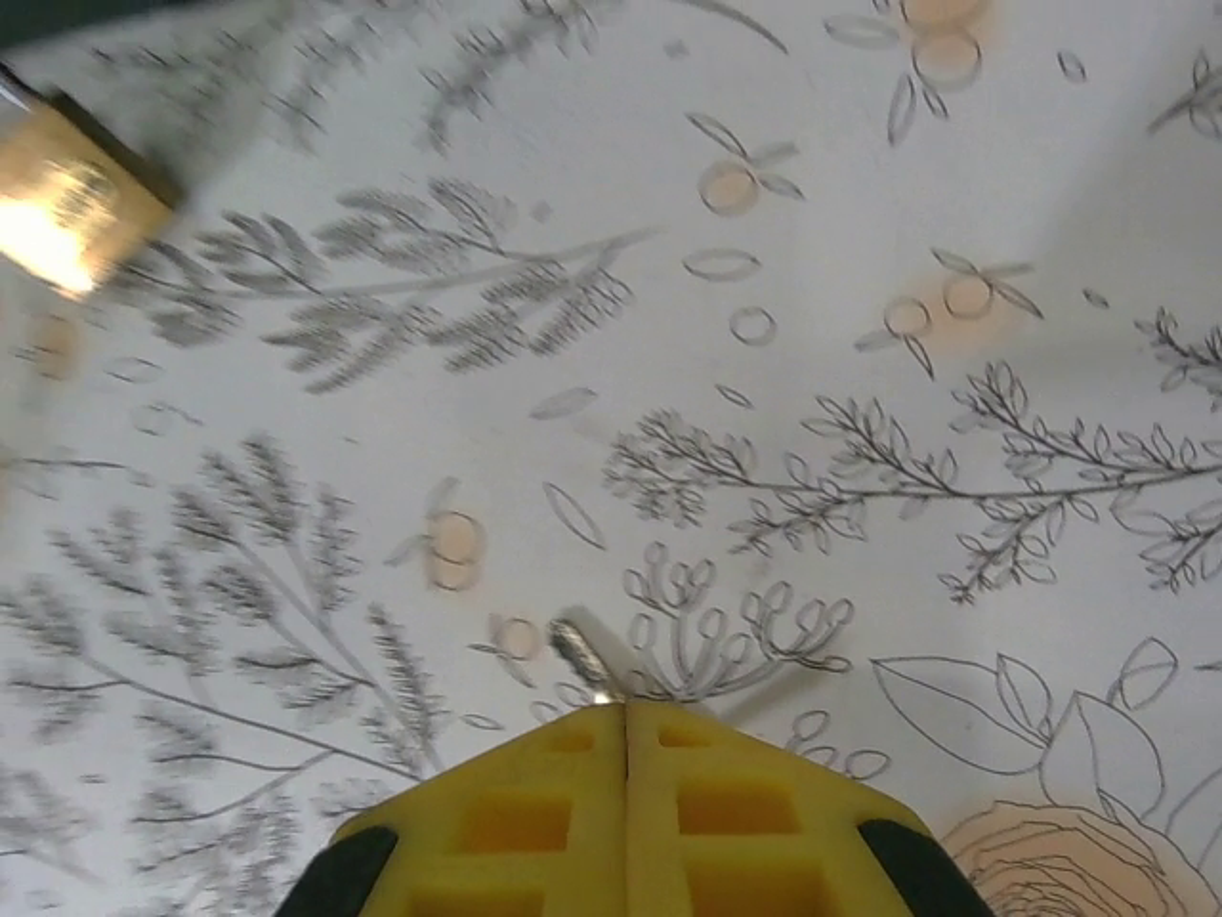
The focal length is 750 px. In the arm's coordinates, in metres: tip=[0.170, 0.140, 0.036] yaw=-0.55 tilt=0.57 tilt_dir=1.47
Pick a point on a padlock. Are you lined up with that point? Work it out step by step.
Padlock: at (58, 201)
Spot straight below the gripper: (668, 693)
Offset right in the picture ~ -0.103 m
Offset up in the picture ~ 0.085 m
Picture right, in the arm's axes = (cos(yaw), sin(yaw)) = (cos(-0.55), sin(-0.55)) = (0.853, -0.523)
Picture up, in the arm's axes = (-sin(yaw), cos(yaw)) = (0.523, 0.853)
Move = offset right * picture right + offset up * picture up = -0.103 * (0.853, -0.523) + 0.085 * (0.523, 0.853) = (-0.043, 0.126) m
Goal = tip + move = (0.170, 0.140) + (-0.043, 0.126) = (0.127, 0.266) m
Distance to move = sqrt((-0.043)**2 + 0.126**2) = 0.133 m
Lined up (within 0.02 m)? 0.133 >= 0.02, so no
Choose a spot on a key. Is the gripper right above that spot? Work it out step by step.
Key: at (577, 654)
Spot straight below the gripper: (668, 693)
Offset right in the picture ~ -0.015 m
Offset up in the picture ~ 0.006 m
Picture right, in the arm's axes = (cos(yaw), sin(yaw)) = (cos(-0.55), sin(-0.55)) = (0.853, -0.523)
Picture up, in the arm's axes = (-sin(yaw), cos(yaw)) = (0.523, 0.853)
Move = offset right * picture right + offset up * picture up = -0.015 * (0.853, -0.523) + 0.006 * (0.523, 0.853) = (-0.010, 0.013) m
Goal = tip + move = (0.170, 0.140) + (-0.010, 0.013) = (0.160, 0.153) m
Distance to move = sqrt((-0.010)**2 + 0.013**2) = 0.016 m
Lined up (within 0.02 m)? 0.016 < 0.02, so yes
